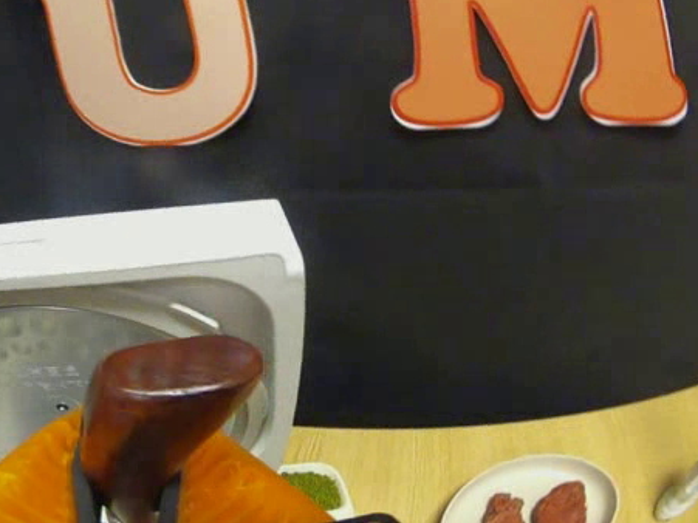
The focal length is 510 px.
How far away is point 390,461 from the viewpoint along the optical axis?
19.88 inches

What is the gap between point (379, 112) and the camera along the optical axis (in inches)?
19.62

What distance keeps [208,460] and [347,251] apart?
1.526 feet

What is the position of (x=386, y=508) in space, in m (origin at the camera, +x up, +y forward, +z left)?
(-0.266, 0.435, -0.066)

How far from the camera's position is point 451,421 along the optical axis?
2.341ft

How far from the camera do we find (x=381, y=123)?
505 mm

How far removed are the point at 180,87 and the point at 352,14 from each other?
8.06 inches

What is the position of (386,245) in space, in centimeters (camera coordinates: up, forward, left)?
(2.0, 57.6, -4.3)

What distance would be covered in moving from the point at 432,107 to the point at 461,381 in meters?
0.41

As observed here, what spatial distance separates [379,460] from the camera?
0.51 m

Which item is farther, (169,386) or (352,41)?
(352,41)

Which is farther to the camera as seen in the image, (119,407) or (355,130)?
(355,130)

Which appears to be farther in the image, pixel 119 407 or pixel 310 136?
pixel 310 136

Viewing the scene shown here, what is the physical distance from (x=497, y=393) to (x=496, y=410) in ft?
0.12

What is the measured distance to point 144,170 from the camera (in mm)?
517

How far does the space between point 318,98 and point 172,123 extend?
0.16 metres

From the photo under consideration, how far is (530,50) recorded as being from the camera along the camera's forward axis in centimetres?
45.5

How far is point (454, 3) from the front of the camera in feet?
1.45

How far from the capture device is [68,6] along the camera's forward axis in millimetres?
411

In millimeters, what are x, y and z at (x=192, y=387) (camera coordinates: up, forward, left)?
(-24, 78, 24)

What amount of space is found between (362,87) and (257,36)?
0.404ft
